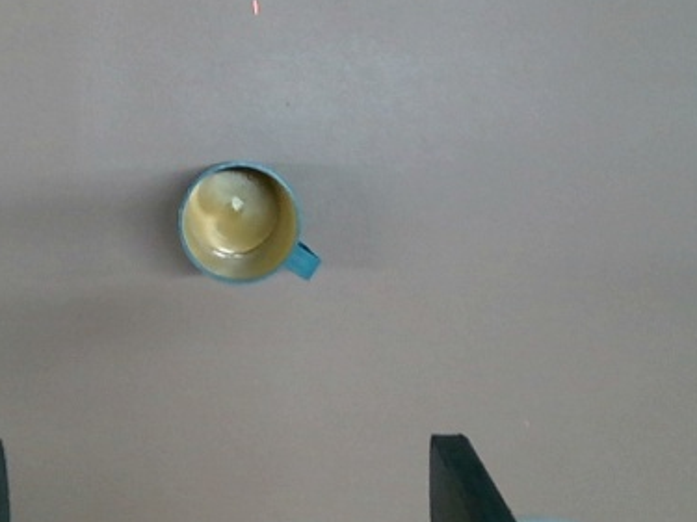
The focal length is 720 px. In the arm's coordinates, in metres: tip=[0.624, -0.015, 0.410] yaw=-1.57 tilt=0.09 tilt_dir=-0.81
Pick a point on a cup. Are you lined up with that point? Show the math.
Cup: pixel (238, 208)
Spot straight below the gripper: (215, 236)
Error right in the image ≈ 0.018 m
Error up in the image ≈ 0.022 m
Image right, in the arm's axes = (cos(yaw), sin(yaw)) = (cos(-1.57), sin(-1.57)) = (0.001, -1.000)
Image up, in the arm's axes = (-sin(yaw), cos(yaw)) = (1.000, 0.001)
Move = error right × image right + error up × image up = 0.018 × (0.001, -1.000) + 0.022 × (1.000, 0.001) = (0.022, -0.018) m
Goal = tip + move = (0.624, -0.015) + (0.022, -0.018) = (0.646, -0.033) m
Length of the move = √(0.022² + (-0.018)²) = 0.028 m
Lined up (within 0.02 m)? 0.028 ≥ 0.02, so no
